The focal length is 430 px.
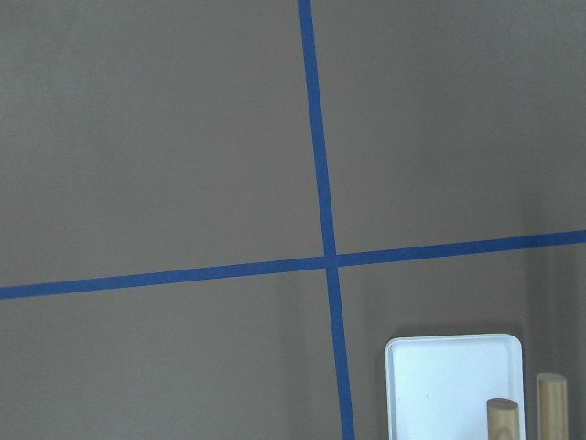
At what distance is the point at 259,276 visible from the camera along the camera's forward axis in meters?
0.35

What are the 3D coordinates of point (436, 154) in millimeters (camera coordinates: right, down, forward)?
(116, -55, 346)

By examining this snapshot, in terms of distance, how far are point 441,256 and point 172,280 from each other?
8.74 inches

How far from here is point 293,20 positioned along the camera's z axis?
13.81 inches

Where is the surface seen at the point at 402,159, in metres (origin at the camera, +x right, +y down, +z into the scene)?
(0.089, -0.051, 0.347)

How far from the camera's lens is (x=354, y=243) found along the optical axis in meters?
0.35

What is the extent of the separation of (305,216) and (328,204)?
0.02 metres

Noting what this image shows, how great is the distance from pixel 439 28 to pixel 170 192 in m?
0.26

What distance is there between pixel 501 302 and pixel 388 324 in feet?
0.30

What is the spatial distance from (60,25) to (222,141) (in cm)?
17.1

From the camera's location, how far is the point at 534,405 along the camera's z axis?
13.49 inches

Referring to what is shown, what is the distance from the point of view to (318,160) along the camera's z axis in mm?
350

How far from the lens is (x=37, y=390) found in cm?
36.0

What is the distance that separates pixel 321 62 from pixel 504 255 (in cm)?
21.5

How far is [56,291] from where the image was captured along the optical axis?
35.9 centimetres

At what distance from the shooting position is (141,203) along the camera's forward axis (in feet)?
1.17

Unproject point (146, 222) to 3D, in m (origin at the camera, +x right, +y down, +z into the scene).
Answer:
(-0.122, 0.000, 0.356)

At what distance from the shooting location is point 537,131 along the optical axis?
343 millimetres
